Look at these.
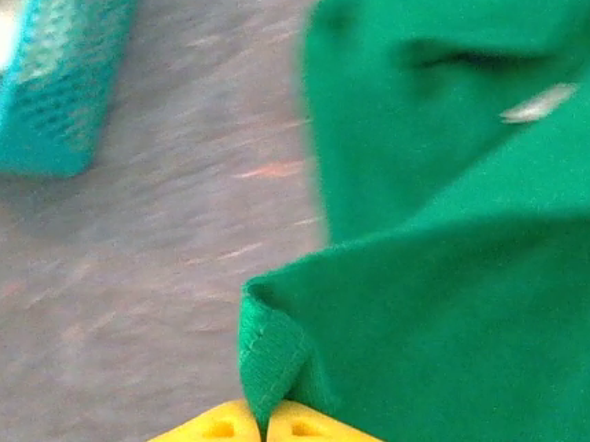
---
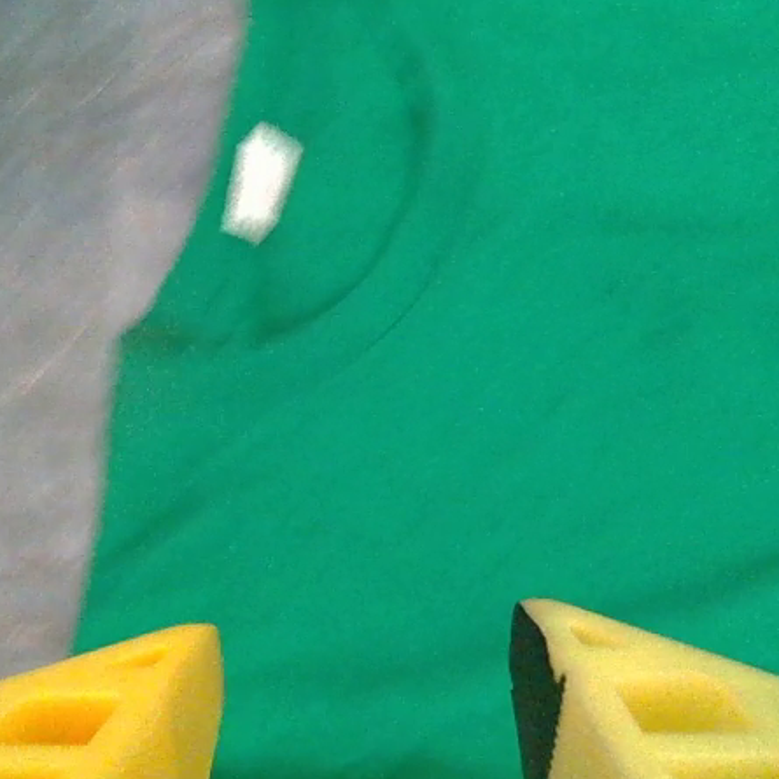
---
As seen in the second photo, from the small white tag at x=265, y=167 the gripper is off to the right.
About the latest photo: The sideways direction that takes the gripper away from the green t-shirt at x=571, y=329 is left.
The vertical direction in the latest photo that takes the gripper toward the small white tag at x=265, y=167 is up.
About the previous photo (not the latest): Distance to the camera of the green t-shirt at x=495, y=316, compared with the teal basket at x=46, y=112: closer.
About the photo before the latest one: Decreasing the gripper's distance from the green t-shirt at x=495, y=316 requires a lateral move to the right.
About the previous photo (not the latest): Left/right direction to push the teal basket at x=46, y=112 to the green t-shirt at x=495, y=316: right.
